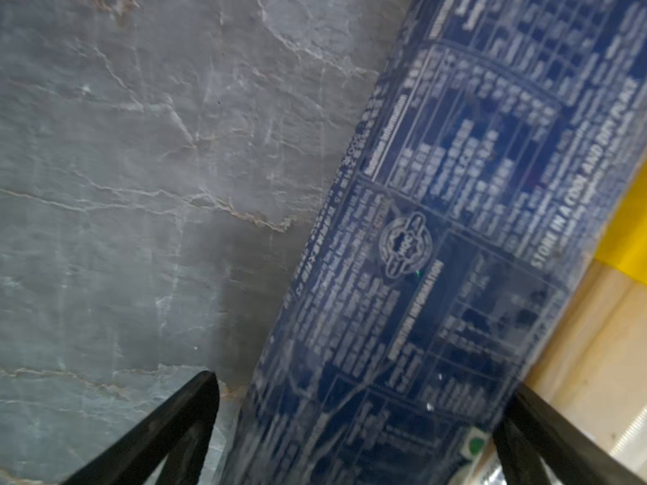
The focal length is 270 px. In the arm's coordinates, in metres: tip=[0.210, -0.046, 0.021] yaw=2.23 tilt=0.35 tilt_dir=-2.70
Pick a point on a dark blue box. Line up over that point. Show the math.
Dark blue box: at (450, 237)
Spot straight below the gripper: (350, 391)
Offset right in the picture ≈ 0.020 m
Offset up in the picture ≈ 0.052 m
Picture right, in the arm's axes = (cos(yaw), sin(yaw)) = (cos(2.23), sin(2.23)) = (-0.612, 0.790)
Picture up, in the arm's axes = (-sin(yaw), cos(yaw)) = (-0.790, -0.612)
Move = offset right * picture right + offset up * picture up = 0.020 * (-0.612, 0.790) + 0.052 * (-0.790, -0.612) = (-0.053, -0.016) m
Target = tip + move = (0.210, -0.046) + (-0.053, -0.016) = (0.157, -0.062) m
Length of the move = sqrt((-0.053)^2 + (-0.016)^2) = 0.055 m
Lined up already (within 0.02 m)? 0.055 >= 0.02, so no
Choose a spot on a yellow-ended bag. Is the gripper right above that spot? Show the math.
Yellow-ended bag: at (641, 361)
Spot straight below the gripper: (350, 391)
Offset right in the picture ≈ 0.092 m
Offset up in the picture ≈ 0.012 m
Picture right, in the arm's axes = (cos(yaw), sin(yaw)) = (cos(2.23), sin(2.23)) = (-0.612, 0.790)
Picture up, in the arm's axes = (-sin(yaw), cos(yaw)) = (-0.790, -0.612)
Move = offset right * picture right + offset up * picture up = 0.092 * (-0.612, 0.790) + 0.012 * (-0.790, -0.612) = (-0.066, 0.065) m
Target = tip + move = (0.210, -0.046) + (-0.066, 0.065) = (0.144, 0.019) m
Length of the move = sqrt((-0.066)^2 + 0.065^2) = 0.093 m
Lined up (within 0.02 m)? 0.093 >= 0.02, so no
